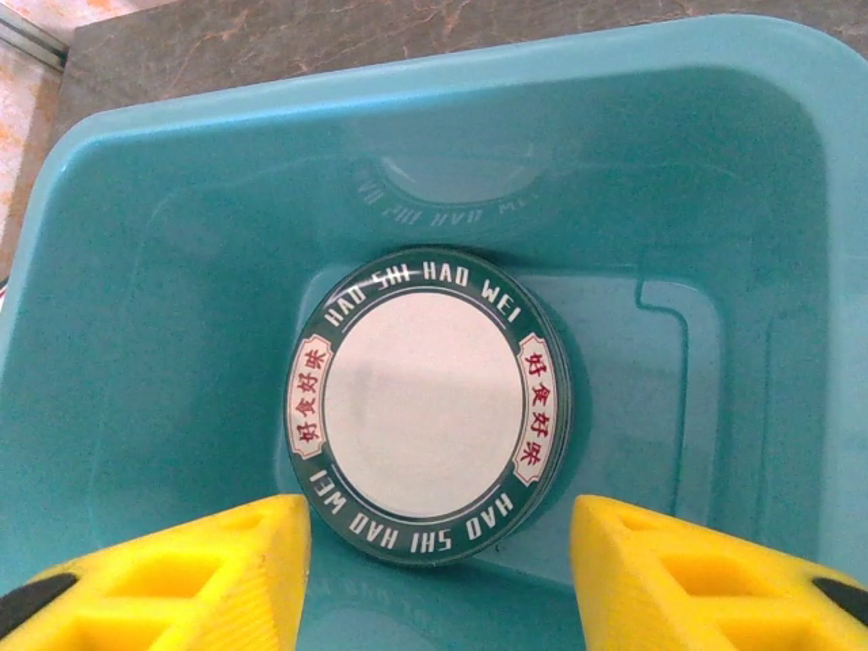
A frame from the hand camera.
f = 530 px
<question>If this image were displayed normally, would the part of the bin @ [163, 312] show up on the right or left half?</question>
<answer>left</answer>
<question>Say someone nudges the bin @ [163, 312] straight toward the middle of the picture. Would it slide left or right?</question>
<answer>right</answer>
